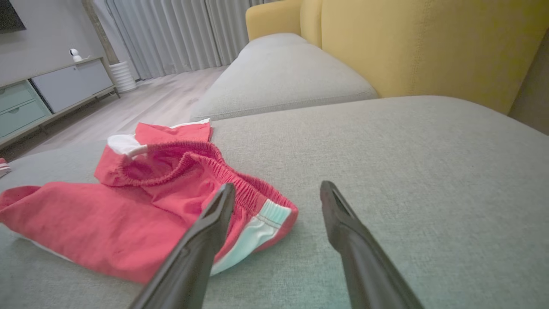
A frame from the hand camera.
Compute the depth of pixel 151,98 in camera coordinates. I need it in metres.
2.32
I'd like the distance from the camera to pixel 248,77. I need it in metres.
0.71
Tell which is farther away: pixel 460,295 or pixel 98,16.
pixel 98,16
